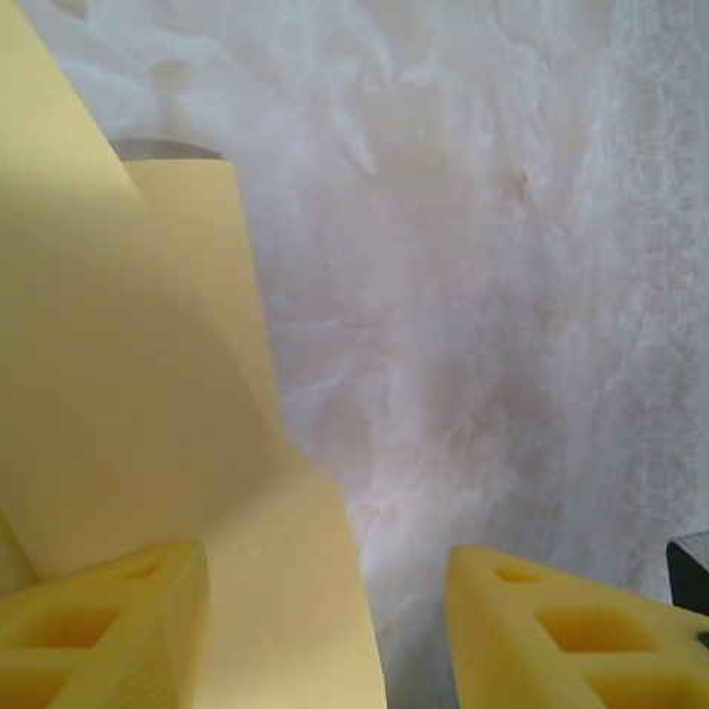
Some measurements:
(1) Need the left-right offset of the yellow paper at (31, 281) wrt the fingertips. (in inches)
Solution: left 1.5 inches
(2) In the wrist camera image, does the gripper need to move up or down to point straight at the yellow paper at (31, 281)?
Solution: up
